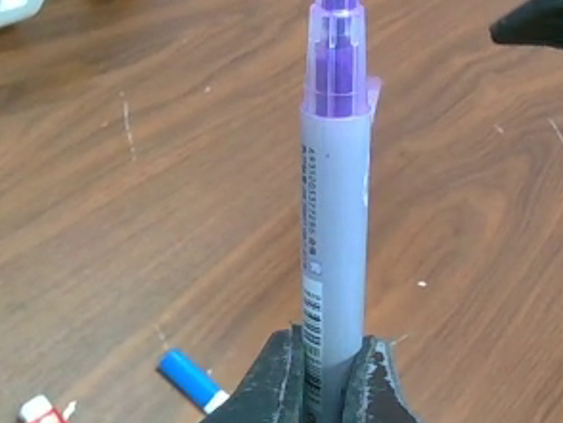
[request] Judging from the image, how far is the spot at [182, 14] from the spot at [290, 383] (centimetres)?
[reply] 40 centimetres
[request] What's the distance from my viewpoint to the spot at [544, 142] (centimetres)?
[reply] 56 centimetres
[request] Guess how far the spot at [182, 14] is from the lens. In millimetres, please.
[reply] 484 millimetres
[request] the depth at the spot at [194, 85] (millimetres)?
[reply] 459 millimetres
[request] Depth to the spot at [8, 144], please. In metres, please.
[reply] 0.40 metres
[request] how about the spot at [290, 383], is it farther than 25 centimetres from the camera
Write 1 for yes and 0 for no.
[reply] 0
